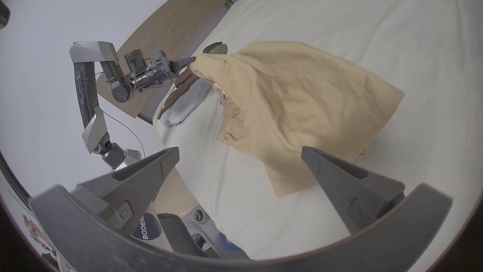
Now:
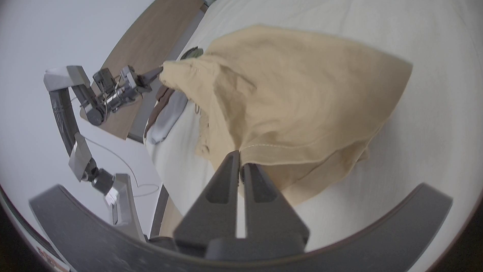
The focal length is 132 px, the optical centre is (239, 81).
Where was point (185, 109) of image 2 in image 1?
[206, 98]
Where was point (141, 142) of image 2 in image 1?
[150, 122]
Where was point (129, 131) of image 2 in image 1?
[140, 111]
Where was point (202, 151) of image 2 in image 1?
[225, 138]
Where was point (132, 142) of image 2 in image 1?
[142, 121]
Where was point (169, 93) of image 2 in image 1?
[190, 81]
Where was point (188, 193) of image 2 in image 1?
[205, 175]
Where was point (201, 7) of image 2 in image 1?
[225, 2]
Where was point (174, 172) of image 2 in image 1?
[190, 154]
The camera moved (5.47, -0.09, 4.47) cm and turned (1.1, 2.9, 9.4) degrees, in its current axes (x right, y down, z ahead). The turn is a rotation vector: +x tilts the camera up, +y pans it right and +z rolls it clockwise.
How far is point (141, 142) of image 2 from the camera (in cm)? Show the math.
In image 1: (150, 122)
Lens distortion: too large to triangulate
Estimated depth ≈ 79.5 cm
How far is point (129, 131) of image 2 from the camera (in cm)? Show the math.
In image 1: (140, 111)
Lens distortion: too large to triangulate
Estimated depth ≈ 74.9 cm
